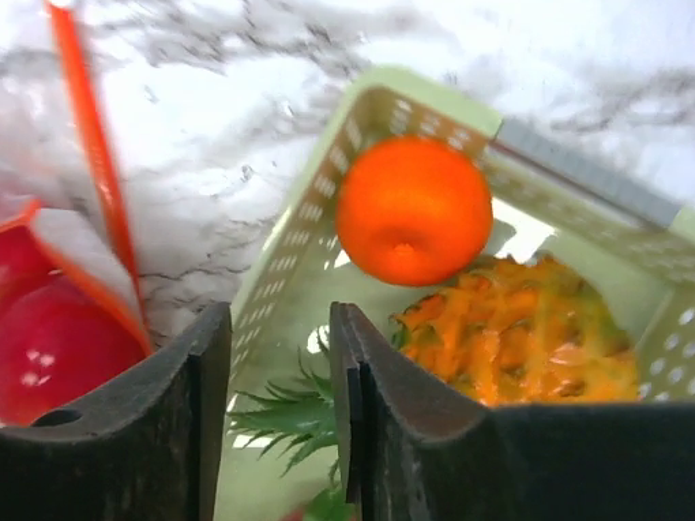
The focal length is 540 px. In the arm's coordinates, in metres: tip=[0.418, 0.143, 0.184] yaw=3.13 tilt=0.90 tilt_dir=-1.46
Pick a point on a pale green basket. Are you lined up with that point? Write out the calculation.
Pale green basket: at (664, 263)
Spot straight below the gripper: (332, 279)
Error right in the image ≈ 0.164 m
Error up in the image ≈ 0.009 m
Image right, in the arm's axes = (cos(yaw), sin(yaw)) = (cos(3.13), sin(3.13)) = (-1.000, 0.012)
Image up, in the arm's axes = (-sin(yaw), cos(yaw)) = (-0.012, -1.000)
Move = error right * image right + error up * image up = 0.164 * (-1.000, 0.012) + 0.009 * (-0.012, -1.000) = (-0.164, -0.007) m
New position = tip + move = (0.418, 0.143) + (-0.164, -0.007) = (0.254, 0.136) m
Distance to move = sqrt((-0.164)^2 + (-0.007)^2) = 0.164 m
Lined up (within 0.02 m)? 0.164 >= 0.02, so no
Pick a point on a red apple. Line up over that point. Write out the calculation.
Red apple: at (47, 344)
Spot straight below the gripper: (332, 279)
Error right in the image ≈ -0.111 m
Error up in the image ≈ -0.021 m
Image right, in the arm's axes = (cos(yaw), sin(yaw)) = (cos(3.13), sin(3.13)) = (-1.000, 0.012)
Image up, in the arm's axes = (-sin(yaw), cos(yaw)) = (-0.012, -1.000)
Move = error right * image right + error up * image up = -0.111 * (-1.000, 0.012) + (-0.021) * (-0.012, -1.000) = (0.111, 0.020) m
New position = tip + move = (0.418, 0.143) + (0.111, 0.020) = (0.529, 0.163) m
Distance to move = sqrt(0.111^2 + 0.020^2) = 0.113 m
Lined up already (within 0.02 m)? 0.113 >= 0.02, so no
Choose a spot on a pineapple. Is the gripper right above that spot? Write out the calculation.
Pineapple: at (515, 334)
Spot straight below the gripper: (332, 279)
Error right in the image ≈ 0.082 m
Error up in the image ≈ -0.017 m
Image right, in the arm's axes = (cos(yaw), sin(yaw)) = (cos(3.13), sin(3.13)) = (-1.000, 0.012)
Image up, in the arm's axes = (-sin(yaw), cos(yaw)) = (-0.012, -1.000)
Move = error right * image right + error up * image up = 0.082 * (-1.000, 0.012) + (-0.017) * (-0.012, -1.000) = (-0.082, 0.018) m
New position = tip + move = (0.418, 0.143) + (-0.082, 0.018) = (0.336, 0.161) m
Distance to move = sqrt((-0.082)^2 + 0.018^2) = 0.084 m
Lined up (within 0.02 m)? 0.084 >= 0.02, so no
